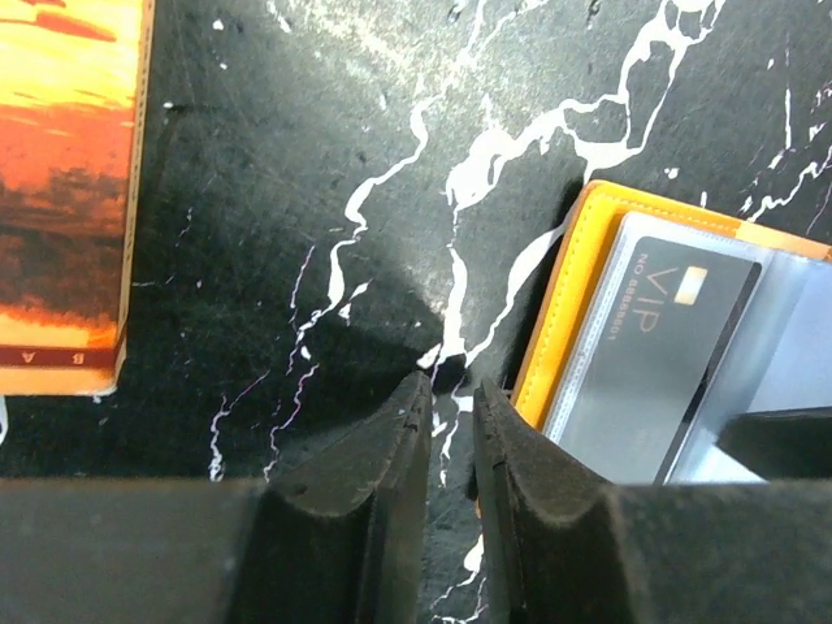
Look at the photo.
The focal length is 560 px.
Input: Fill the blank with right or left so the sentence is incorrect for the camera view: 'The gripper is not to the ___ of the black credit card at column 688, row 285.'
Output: Left
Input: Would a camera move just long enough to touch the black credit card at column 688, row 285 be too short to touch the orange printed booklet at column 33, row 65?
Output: No
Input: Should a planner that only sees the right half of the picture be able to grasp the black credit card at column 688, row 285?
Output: Yes
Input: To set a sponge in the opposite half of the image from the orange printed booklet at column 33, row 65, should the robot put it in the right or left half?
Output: Right
